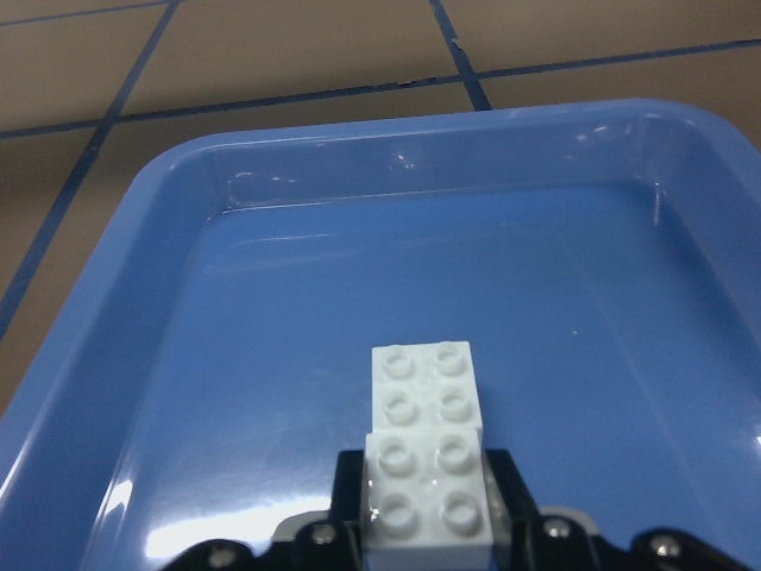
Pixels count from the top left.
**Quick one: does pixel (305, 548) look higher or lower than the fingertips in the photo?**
Lower

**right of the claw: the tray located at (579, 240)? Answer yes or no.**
Yes

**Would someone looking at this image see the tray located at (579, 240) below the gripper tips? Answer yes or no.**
No

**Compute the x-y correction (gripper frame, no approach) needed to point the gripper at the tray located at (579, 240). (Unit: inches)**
2.9 right and 2.7 up

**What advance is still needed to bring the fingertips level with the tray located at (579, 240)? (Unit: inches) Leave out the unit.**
3.4

